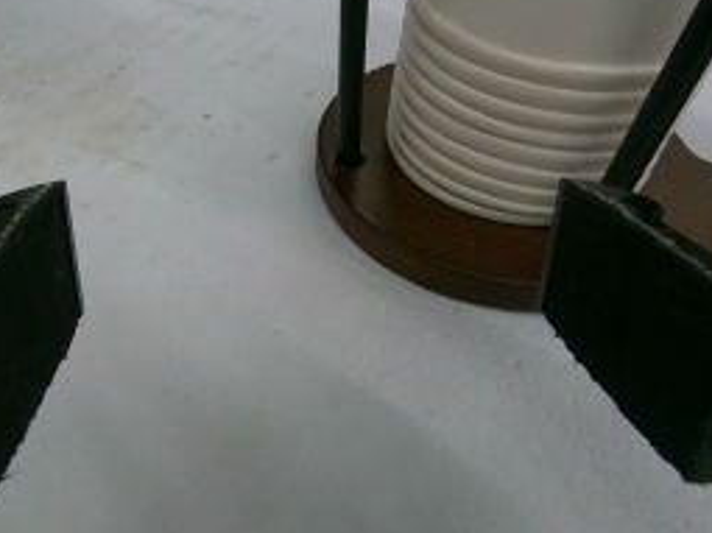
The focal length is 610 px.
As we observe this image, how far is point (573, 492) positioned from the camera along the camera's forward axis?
12.9cm

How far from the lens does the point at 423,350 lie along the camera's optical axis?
0.486ft

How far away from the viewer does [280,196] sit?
0.179 m

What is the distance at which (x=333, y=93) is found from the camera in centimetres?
21.8

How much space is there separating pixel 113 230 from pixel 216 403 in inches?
2.50

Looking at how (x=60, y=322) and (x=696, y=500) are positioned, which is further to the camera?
(x=696, y=500)

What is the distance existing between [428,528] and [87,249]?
0.109 m

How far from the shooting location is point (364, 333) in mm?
149

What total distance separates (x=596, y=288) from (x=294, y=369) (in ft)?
0.229

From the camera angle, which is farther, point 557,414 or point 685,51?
point 557,414

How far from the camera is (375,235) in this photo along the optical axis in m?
0.160

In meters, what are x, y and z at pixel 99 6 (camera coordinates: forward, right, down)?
(0.251, -0.114, -0.116)

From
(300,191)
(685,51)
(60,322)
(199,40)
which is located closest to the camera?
(60,322)

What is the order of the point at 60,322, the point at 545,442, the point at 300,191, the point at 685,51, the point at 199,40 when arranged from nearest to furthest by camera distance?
1. the point at 60,322
2. the point at 685,51
3. the point at 545,442
4. the point at 300,191
5. the point at 199,40

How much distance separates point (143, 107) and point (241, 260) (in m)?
0.082

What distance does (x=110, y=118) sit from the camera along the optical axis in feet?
0.648

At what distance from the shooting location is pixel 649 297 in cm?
8.5

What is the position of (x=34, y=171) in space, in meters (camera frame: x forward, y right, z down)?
(0.176, -0.100, -0.030)

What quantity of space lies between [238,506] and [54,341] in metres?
0.053

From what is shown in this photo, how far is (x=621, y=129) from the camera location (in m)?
0.144

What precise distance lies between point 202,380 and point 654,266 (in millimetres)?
93

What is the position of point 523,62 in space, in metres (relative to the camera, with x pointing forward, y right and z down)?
(0.131, 0.034, -0.042)
